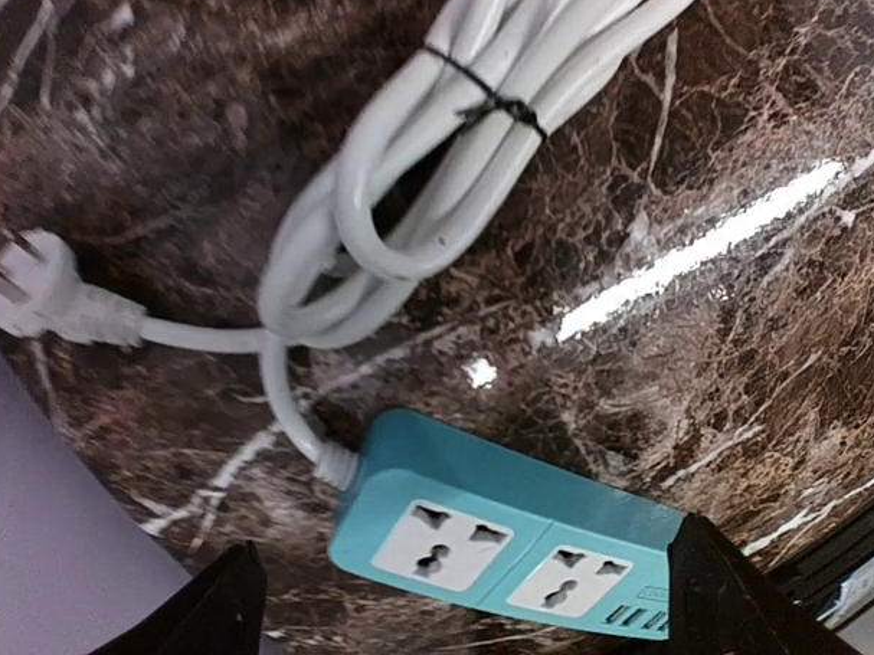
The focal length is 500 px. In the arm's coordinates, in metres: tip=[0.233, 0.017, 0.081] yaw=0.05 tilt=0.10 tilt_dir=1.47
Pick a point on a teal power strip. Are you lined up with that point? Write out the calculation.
Teal power strip: at (507, 529)
Going straight down, the gripper lands at: (439, 460)
Gap right in the picture ≈ 0.020 m
Gap up in the picture ≈ -0.023 m
Picture right, in the arm's axes = (cos(yaw), sin(yaw)) = (cos(0.05), sin(0.05)) = (0.999, 0.050)
Picture up, in the arm's axes = (-sin(yaw), cos(yaw)) = (-0.050, 0.999)
Move = gap right * picture right + gap up * picture up = 0.020 * (0.999, 0.050) + (-0.023) * (-0.050, 0.999) = (0.021, -0.022) m
Goal = tip + move = (0.233, 0.017) + (0.021, -0.022) = (0.254, -0.005) m
Length of the move = sqrt(0.021^2 + (-0.022)^2) = 0.030 m
Lined up (within 0.02 m)? 0.030 >= 0.02, so no
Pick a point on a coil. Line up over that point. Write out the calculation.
Coil: at (458, 137)
Going straight down, the gripper lands at: (439, 460)
Gap right in the picture ≈ 0.005 m
Gap up in the picture ≈ 0.084 m
Picture right, in the arm's axes = (cos(yaw), sin(yaw)) = (cos(0.05), sin(0.05)) = (0.999, 0.050)
Picture up, in the arm's axes = (-sin(yaw), cos(yaw)) = (-0.050, 0.999)
Move = gap right * picture right + gap up * picture up = 0.005 * (0.999, 0.050) + 0.084 * (-0.050, 0.999) = (0.001, 0.084) m
Goal = tip + move = (0.233, 0.017) + (0.001, 0.084) = (0.234, 0.101) m
Length of the move = sqrt(0.001^2 + 0.084^2) = 0.084 m
Lined up before moving (within 0.02 m)? 0.084 >= 0.02, so no
